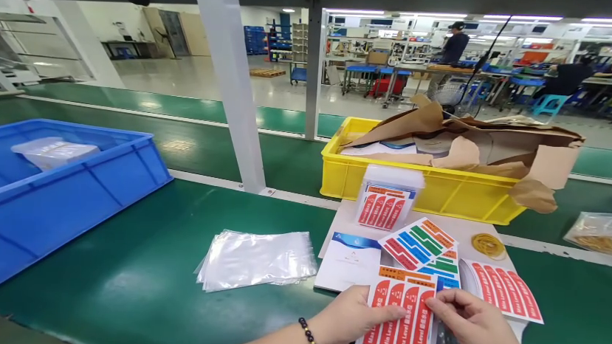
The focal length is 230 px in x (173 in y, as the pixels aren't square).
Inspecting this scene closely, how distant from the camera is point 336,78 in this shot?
16.909ft

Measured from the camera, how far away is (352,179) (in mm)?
541

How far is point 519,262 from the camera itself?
0.42 m

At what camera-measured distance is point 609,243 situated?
444mm

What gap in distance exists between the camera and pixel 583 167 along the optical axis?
908mm

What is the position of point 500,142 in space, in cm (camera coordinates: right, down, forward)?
(46.4, -9.5, 51.6)

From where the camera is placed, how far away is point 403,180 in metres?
0.45

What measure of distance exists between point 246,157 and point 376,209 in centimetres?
31.4

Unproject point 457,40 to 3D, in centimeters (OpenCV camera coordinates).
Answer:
(198.1, -227.0, 291.3)

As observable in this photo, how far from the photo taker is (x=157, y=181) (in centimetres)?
63.1

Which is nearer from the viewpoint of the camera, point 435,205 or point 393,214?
point 393,214

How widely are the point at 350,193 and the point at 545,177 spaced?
0.37 m

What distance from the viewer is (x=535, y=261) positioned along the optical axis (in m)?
0.42

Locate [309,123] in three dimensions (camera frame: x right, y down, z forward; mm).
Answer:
(18, -244, 896)

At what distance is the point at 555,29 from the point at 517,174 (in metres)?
4.75

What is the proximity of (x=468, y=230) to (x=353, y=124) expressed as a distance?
522 mm

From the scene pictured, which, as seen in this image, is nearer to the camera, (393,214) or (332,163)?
(393,214)

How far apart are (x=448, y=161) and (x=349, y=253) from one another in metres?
0.32

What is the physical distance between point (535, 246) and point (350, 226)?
1.315ft

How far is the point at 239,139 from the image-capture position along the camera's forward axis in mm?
482
